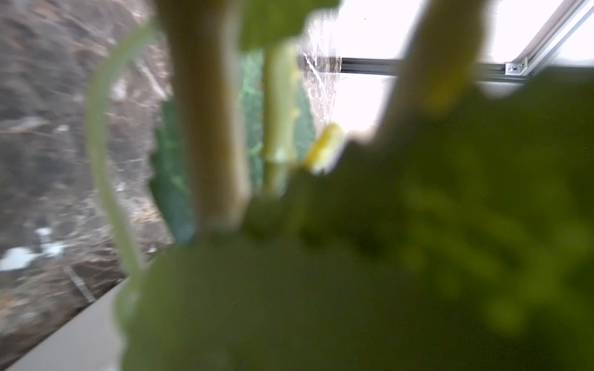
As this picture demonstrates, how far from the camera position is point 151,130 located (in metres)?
0.130

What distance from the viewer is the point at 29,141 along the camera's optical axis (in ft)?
0.260

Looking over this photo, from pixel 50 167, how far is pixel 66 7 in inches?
2.08

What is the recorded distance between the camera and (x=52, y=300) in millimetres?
99

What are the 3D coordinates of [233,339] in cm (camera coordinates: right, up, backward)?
(-1.0, -2.3, -4.5)

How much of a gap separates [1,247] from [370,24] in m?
0.741

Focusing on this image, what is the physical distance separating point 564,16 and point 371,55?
1.164 feet

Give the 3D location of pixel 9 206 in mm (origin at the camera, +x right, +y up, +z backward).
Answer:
(-93, -7, -78)

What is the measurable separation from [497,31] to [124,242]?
78.5cm

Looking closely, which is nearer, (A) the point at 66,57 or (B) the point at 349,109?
(A) the point at 66,57

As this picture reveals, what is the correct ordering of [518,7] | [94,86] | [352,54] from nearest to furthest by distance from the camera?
[94,86]
[518,7]
[352,54]

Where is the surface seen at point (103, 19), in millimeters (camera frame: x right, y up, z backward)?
(-76, 61, -94)

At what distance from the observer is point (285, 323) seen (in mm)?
46

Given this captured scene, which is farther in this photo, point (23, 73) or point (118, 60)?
point (118, 60)

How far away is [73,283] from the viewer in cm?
10.6

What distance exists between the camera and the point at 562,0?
533 mm

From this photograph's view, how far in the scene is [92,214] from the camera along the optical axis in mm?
108

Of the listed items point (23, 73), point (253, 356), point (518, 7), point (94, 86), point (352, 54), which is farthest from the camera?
point (352, 54)

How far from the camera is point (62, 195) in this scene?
9.4 cm

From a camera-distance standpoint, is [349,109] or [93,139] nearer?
[93,139]

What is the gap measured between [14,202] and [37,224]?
11mm

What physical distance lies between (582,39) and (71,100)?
2.827 feet

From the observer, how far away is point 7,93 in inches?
2.79
